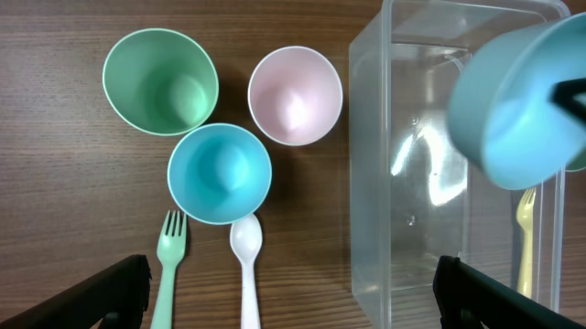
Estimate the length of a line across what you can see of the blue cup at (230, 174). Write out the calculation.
Real span ≈ 7.6 cm
Edges: (168, 174), (271, 174)
Apparent span = 271 - 168 = 103 px
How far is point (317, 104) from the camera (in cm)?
28.1
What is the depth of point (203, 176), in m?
0.294
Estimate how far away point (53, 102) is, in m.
0.268
